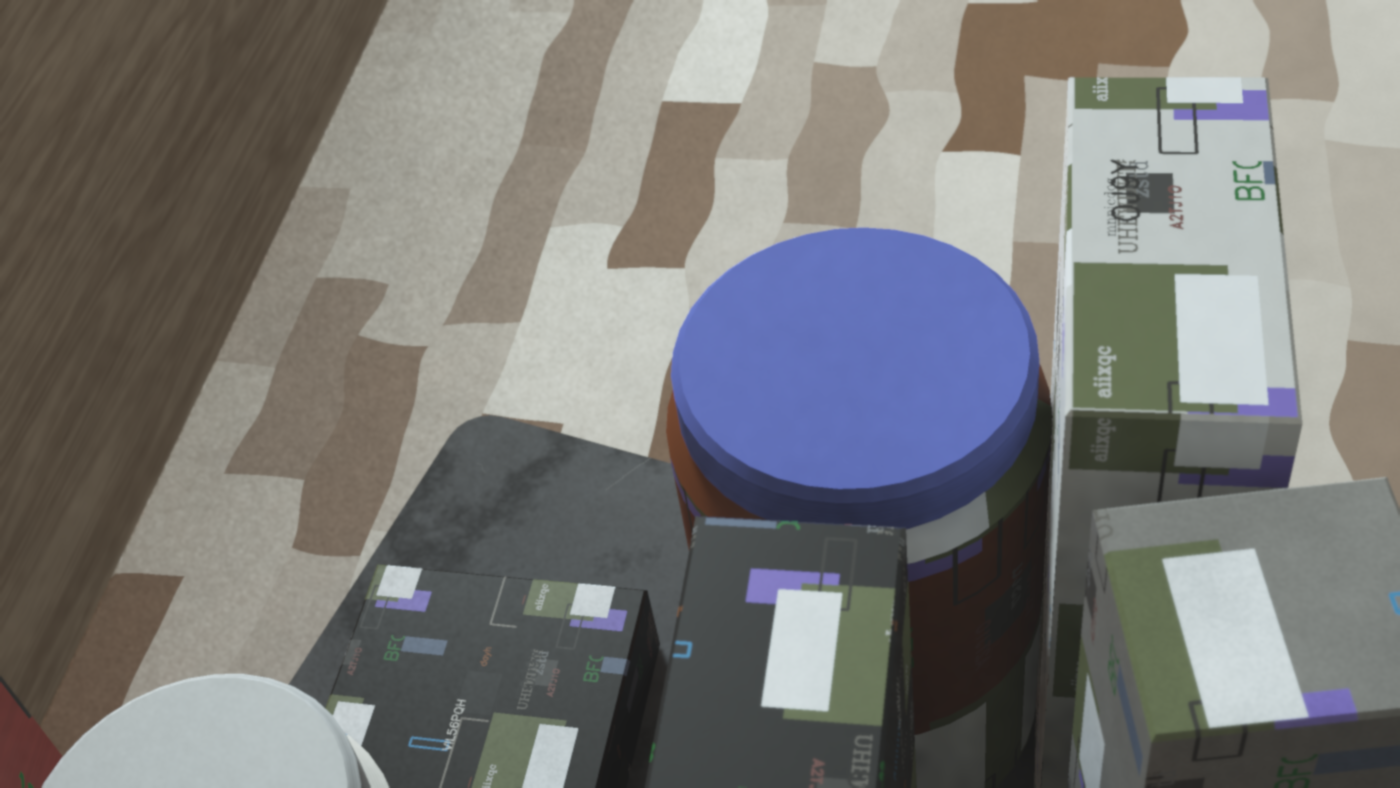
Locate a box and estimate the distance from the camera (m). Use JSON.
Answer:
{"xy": [1159, 332], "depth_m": 0.299}

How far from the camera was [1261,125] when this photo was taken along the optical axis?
1.077ft

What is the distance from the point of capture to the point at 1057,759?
1.228ft

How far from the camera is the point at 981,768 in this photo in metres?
0.439

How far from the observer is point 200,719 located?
0.342 metres

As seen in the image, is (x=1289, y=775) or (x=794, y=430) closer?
(x=1289, y=775)

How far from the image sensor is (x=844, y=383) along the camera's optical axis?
0.368 meters

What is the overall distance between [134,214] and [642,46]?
53.0cm

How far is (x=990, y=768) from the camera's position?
443mm

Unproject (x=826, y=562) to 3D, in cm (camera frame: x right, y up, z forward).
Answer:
(2.1, -2.8, 29.7)

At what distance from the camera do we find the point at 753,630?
0.951 feet

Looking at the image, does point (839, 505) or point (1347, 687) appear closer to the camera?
point (1347, 687)

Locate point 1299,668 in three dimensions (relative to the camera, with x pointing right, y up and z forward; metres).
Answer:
(0.085, -0.039, 0.253)

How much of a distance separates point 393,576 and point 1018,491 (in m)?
0.195

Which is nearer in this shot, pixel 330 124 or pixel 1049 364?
pixel 1049 364

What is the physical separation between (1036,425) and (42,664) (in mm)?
808

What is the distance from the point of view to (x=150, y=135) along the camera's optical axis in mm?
1105

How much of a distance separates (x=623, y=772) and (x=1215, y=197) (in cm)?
22.9
